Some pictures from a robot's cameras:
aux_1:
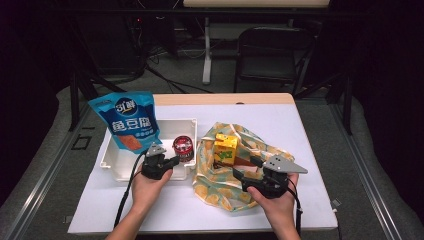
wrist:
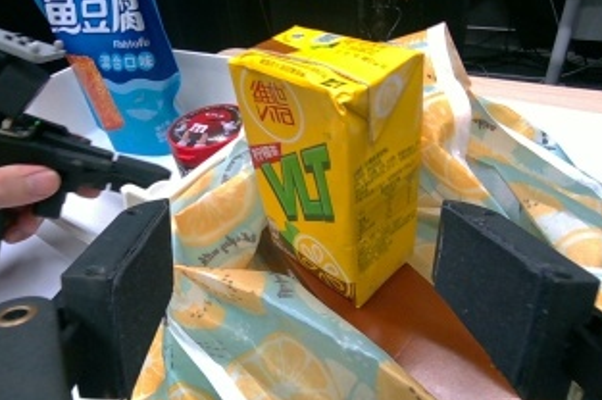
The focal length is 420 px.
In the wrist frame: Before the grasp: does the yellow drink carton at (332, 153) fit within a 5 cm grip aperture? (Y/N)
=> N
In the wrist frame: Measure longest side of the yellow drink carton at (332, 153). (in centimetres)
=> 10.6 cm
